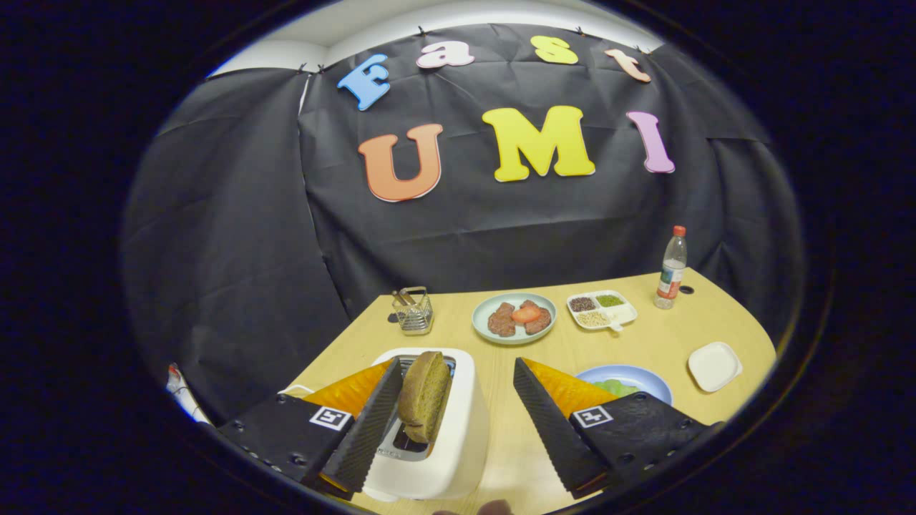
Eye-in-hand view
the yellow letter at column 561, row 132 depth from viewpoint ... 62.4 centimetres
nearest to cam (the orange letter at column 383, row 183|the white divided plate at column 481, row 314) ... the white divided plate
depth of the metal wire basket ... 53.3 centimetres
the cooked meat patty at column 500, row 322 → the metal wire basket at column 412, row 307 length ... 21.5 centimetres
